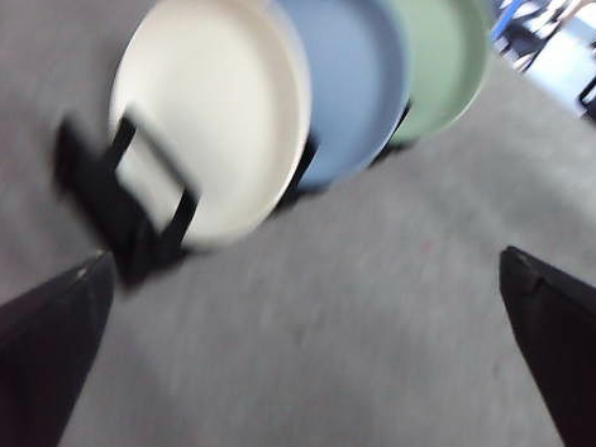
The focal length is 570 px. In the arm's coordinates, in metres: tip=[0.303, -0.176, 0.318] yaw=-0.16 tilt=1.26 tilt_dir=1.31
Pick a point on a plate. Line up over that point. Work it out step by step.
Plate: pixel (213, 75)
Spot straight below the gripper: below the picture
Gap right in the picture ≈ -0.034 m
Gap up in the picture ≈ 0.342 m
Picture right, in the arm's axes = (cos(yaw), sin(yaw)) = (cos(-0.16), sin(-0.16)) = (0.987, -0.159)
Picture up, in the arm's axes = (-sin(yaw), cos(yaw)) = (0.159, 0.987)
Move = gap right * picture right + gap up * picture up = -0.034 * (0.987, -0.159) + 0.342 * (0.159, 0.987) = (0.021, 0.343) m
Goal = tip + move = (0.303, -0.176) + (0.021, 0.343) = (0.324, 0.167) m
Distance to move = sqrt(0.021^2 + 0.343^2) = 0.344 m
Lined up before the move (within 0.02 m)? 0.344 >= 0.02, so no
